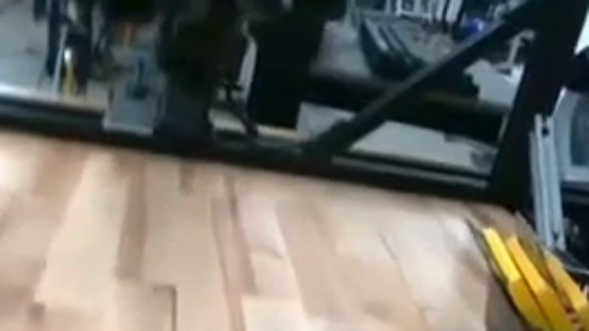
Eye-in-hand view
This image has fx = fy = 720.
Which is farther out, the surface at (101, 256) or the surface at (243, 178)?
surface at (243, 178)
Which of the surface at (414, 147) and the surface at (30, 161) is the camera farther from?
surface at (414, 147)
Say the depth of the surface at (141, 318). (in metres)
0.321
